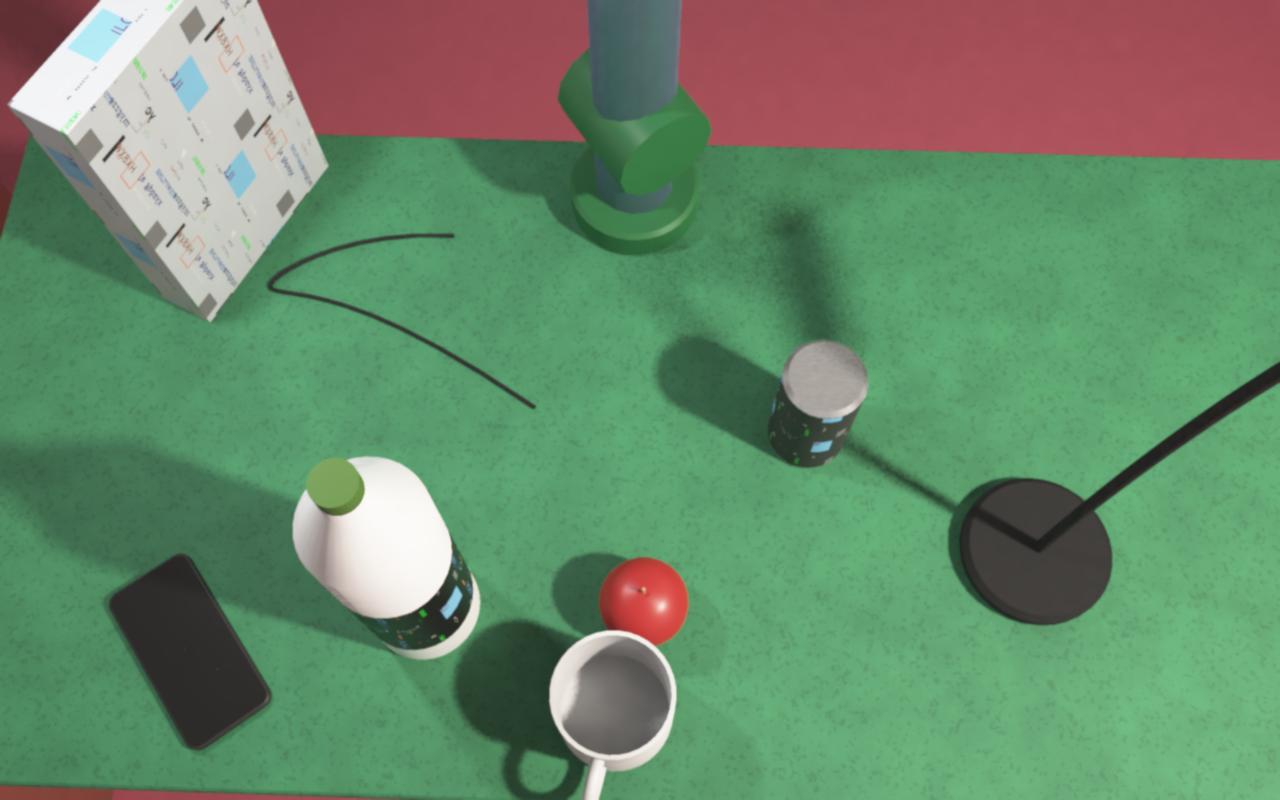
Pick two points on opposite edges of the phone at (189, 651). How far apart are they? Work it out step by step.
Physical span ≈ 7.3 cm
Endpoints: (148, 676), (232, 626)
Apparent span = √((232 - 148)² + (676 - 626)²) = 98 px
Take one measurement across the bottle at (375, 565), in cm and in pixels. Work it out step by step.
Physical span ≈ 8.3 cm
Endpoints: (340, 601), (435, 507)
Apparent span = √((435 - 340)² + (601 - 507)²) = 134 px
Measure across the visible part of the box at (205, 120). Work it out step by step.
Physical span ≈ 19.5 cm
Endpoints: (94, 210), (281, 59)
Apparent span = √((281 - 94)² + (210 - 59)²) = 240 px
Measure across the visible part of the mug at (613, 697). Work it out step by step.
Physical span ≈ 9.8 cm
Endpoints: (592, 635), (637, 766)
Apparent span = √((637 - 592)² + (766 - 635)²) = 139 px
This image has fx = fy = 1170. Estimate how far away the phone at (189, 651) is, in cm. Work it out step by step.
Distance = focal length · physical span / apparent span = 1170 · 7.3 / 98 = 87.2 cm
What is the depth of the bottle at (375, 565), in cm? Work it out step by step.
Distance = focal length · physical span / apparent span = 1170 · 8.3 / 134 = 72.5 cm
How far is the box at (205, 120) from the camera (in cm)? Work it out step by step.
Distance = focal length · physical span / apparent span = 1170 · 19.5 / 240 = 95.1 cm
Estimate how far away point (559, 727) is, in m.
0.830
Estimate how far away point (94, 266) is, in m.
1.073
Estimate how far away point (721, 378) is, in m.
1.030
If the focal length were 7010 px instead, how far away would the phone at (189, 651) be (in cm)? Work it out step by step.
Distance = focal length · physical span / apparent span = 7010 · 7.3 / 98 = 522.2 cm
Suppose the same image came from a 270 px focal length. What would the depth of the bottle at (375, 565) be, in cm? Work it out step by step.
Distance = focal length · physical span / apparent span = 270 · 8.3 / 134 = 16.7 cm
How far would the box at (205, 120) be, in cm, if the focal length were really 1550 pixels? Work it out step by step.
Distance = focal length · physical span / apparent span = 1550 · 19.5 / 240 = 125.9 cm
